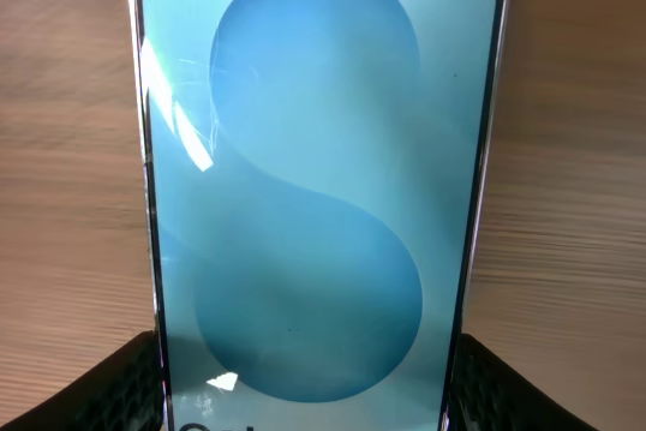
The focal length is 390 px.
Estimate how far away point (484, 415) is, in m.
0.077
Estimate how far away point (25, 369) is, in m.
0.145
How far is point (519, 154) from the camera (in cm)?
12.5
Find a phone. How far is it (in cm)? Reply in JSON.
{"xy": [315, 100], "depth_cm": 7.3}
